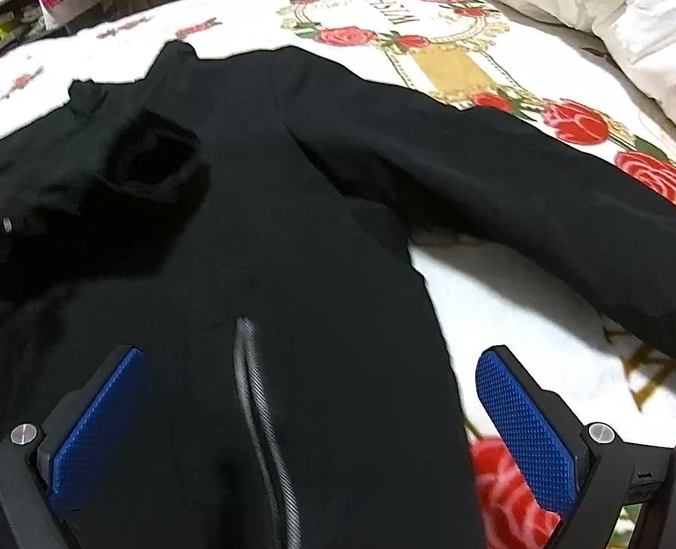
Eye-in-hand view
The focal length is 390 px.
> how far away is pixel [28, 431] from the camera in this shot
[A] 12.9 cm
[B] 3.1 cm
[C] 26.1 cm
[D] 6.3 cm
D
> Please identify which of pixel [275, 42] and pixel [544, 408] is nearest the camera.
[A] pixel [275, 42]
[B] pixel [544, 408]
B
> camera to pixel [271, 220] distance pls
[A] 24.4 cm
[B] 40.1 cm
A
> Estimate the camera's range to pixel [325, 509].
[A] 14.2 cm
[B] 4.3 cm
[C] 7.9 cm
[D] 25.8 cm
A
